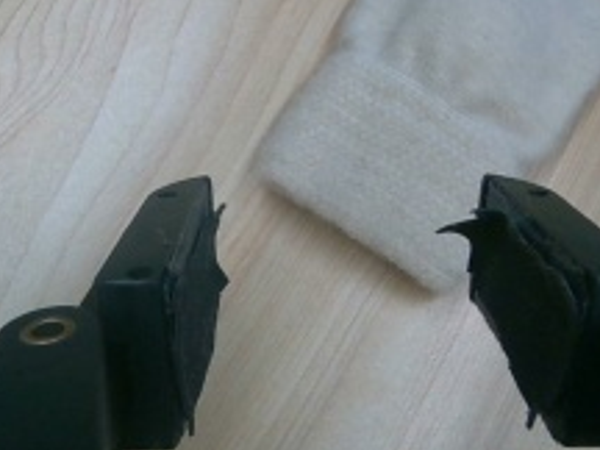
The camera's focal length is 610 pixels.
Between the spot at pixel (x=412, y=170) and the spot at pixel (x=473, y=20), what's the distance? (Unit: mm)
Around 57 mm, point to point.
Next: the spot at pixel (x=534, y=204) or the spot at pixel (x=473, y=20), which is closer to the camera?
The spot at pixel (x=534, y=204) is closer to the camera.
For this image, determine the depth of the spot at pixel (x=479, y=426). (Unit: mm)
I'd say 182 mm.
